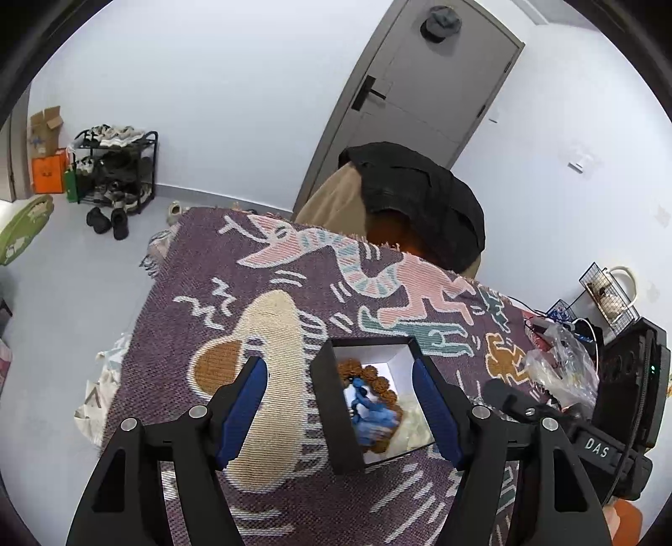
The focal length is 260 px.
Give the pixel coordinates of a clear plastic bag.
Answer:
[559,361]

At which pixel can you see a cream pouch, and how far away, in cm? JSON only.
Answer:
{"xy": [414, 420], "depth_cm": 22.2}

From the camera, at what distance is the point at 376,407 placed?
0.675ft

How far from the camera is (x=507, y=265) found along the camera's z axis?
1067 mm

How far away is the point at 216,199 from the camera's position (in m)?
1.531

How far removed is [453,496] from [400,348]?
195 millimetres

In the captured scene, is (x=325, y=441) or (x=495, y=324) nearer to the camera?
(x=325, y=441)

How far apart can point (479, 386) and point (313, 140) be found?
1504 millimetres

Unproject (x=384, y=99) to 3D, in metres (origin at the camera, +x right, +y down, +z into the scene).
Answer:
(0.269, -1.117, 1.178)

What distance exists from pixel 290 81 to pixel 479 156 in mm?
1215

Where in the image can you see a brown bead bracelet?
[376, 380]

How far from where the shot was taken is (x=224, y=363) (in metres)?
0.224

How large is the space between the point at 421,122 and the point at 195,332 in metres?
1.664

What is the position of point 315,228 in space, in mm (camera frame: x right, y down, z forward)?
(-36, -99, 396)

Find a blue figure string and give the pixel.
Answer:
(370, 416)

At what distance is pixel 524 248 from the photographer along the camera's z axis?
97.6cm

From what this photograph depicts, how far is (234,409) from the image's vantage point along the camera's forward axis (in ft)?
0.255

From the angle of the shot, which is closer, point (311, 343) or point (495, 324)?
point (311, 343)

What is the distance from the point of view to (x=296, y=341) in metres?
0.277

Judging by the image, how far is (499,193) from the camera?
113.9cm

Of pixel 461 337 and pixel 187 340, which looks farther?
pixel 461 337
